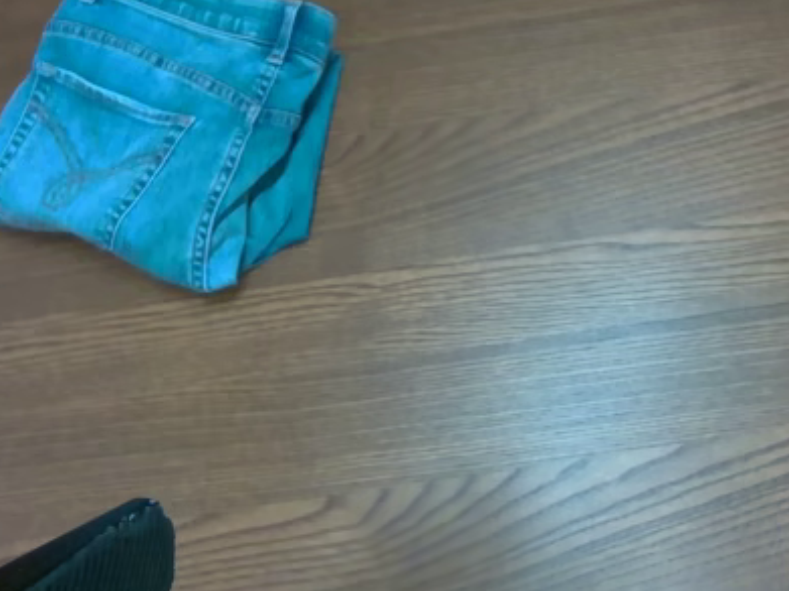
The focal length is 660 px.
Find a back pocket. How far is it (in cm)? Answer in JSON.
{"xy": [93, 142], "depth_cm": 48.9}
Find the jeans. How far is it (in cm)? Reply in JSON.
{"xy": [152, 154], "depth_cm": 47.6}
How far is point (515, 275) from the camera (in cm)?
50.3
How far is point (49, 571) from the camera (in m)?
0.07
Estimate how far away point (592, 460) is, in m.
0.46
